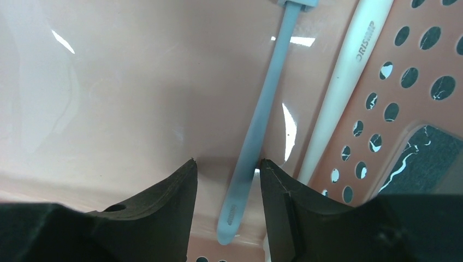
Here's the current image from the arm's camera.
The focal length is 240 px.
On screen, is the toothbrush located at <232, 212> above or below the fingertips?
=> Below.
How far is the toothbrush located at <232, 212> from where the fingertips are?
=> About 4.1 cm.
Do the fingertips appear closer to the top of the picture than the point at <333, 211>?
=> Yes.
